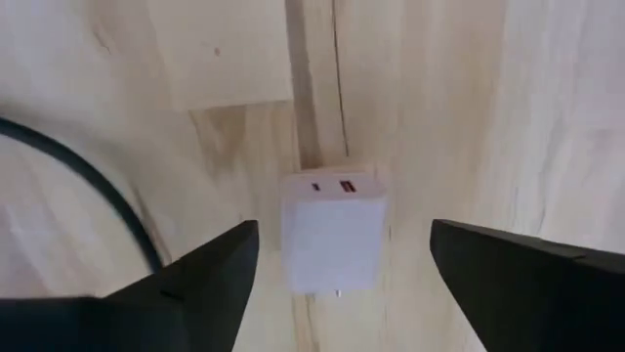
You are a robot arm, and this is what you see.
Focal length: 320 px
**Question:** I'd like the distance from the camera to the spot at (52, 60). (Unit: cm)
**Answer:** 10.8

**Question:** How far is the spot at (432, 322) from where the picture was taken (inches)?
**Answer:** 7.7

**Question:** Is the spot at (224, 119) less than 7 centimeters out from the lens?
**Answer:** no

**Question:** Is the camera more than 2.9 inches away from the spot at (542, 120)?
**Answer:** yes

